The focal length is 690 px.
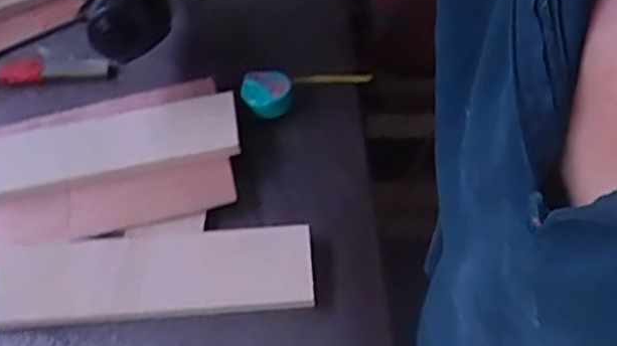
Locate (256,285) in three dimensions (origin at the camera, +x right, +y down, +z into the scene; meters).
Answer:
(-0.058, 0.125, 0.764)

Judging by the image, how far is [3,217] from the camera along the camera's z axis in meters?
0.827

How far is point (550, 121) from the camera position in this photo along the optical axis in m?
0.265

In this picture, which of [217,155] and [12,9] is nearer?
[217,155]

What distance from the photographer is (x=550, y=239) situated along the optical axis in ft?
0.859

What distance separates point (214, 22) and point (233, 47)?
0.095 metres

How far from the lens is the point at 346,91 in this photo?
985mm

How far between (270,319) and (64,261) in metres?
0.247

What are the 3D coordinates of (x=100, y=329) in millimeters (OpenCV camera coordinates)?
(-227, 171, 750)

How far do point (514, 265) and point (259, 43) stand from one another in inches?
42.88

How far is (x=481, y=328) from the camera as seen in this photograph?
1.166 ft

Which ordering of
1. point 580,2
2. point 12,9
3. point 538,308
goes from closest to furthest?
point 580,2, point 538,308, point 12,9

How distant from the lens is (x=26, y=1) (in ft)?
4.020

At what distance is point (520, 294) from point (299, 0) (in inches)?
45.54

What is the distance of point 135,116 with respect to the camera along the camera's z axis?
0.922 m

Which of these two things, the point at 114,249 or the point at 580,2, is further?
the point at 114,249

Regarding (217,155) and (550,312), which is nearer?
(550,312)

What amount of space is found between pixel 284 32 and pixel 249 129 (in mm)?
537

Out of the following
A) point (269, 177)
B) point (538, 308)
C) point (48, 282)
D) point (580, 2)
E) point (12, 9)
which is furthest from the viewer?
point (12, 9)

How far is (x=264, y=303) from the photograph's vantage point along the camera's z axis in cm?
75.4

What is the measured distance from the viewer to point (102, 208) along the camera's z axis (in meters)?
0.821

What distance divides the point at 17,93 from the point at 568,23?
91.6 centimetres

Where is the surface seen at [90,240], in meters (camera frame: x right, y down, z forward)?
(-0.254, 0.079, 0.799)
